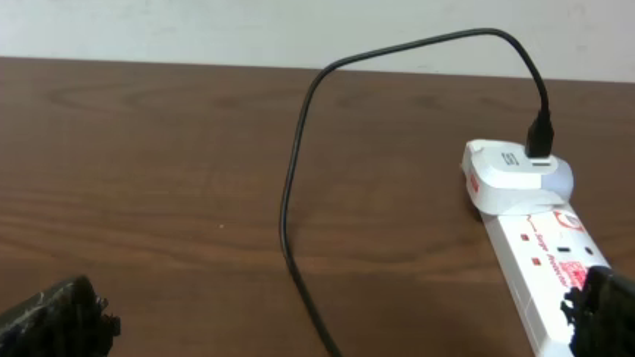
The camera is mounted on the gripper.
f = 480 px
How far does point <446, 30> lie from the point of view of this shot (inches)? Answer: Approximately 22.3in
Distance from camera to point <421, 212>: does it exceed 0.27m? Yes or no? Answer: Yes
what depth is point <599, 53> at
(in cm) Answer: Approximately 57.9cm
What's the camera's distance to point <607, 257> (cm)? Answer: Approximately 33.6cm
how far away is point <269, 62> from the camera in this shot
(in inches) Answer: Approximately 23.6in
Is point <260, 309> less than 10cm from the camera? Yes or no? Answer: No
